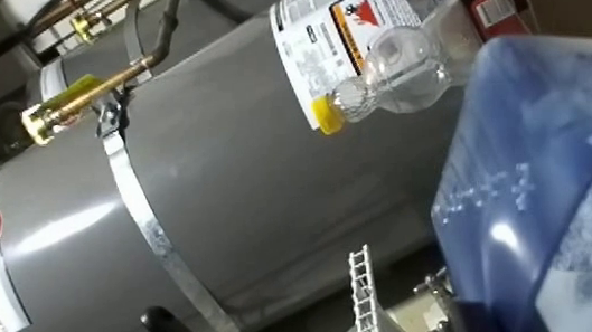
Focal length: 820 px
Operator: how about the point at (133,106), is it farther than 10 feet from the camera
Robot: no
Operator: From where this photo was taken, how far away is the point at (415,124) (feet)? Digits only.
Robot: 4.0
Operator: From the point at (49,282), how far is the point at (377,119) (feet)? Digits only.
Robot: 1.9
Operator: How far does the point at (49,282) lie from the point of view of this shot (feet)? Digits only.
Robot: 4.4
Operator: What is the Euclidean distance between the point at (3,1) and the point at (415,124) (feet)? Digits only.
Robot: 4.9
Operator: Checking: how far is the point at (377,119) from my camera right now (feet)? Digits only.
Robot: 4.0
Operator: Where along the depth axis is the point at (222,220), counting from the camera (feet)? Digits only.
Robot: 4.2
